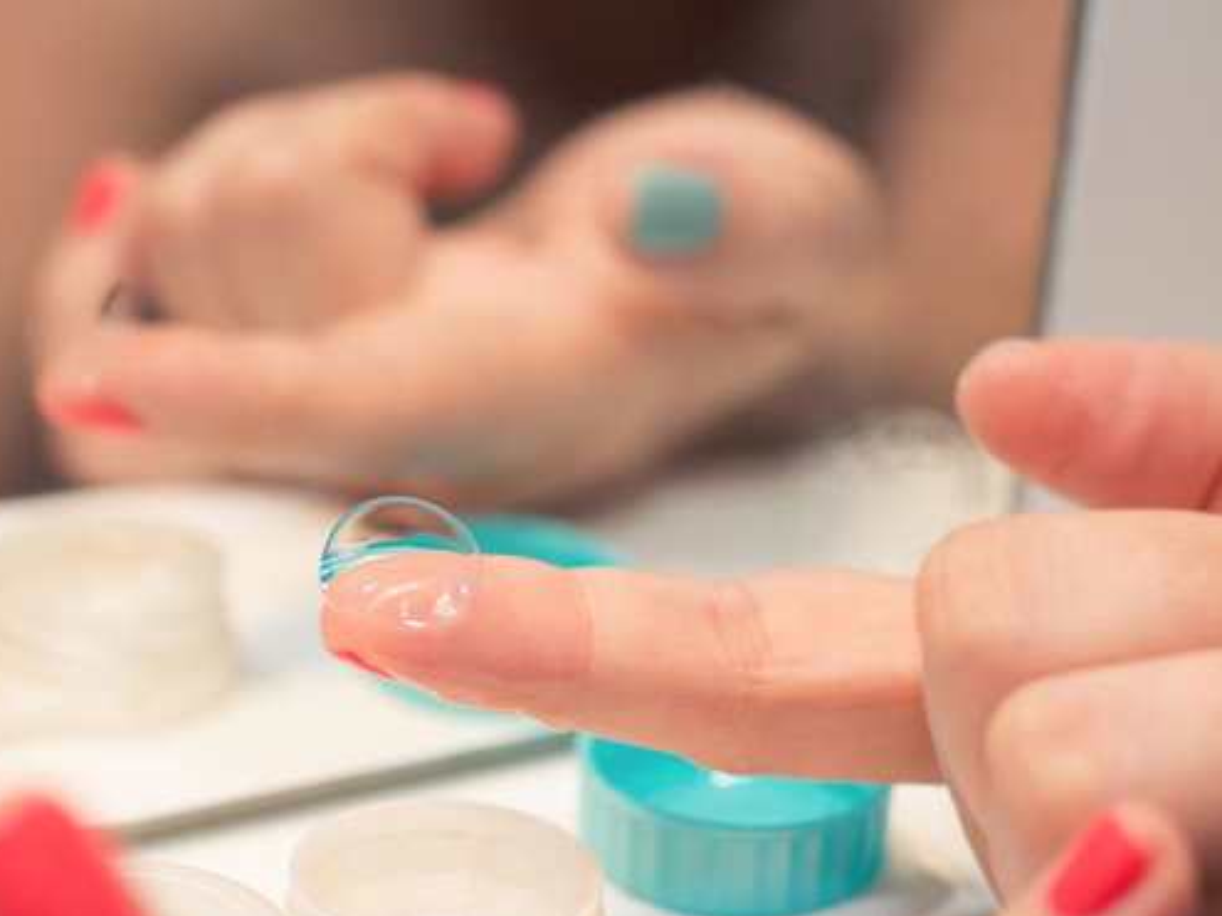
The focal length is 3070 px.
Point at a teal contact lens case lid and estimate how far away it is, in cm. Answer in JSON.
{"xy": [727, 835], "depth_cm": 28.3}
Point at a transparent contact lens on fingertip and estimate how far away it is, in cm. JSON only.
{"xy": [401, 539], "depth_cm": 27.9}
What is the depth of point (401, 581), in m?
0.26
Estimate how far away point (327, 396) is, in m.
0.35
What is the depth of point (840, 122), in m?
0.36
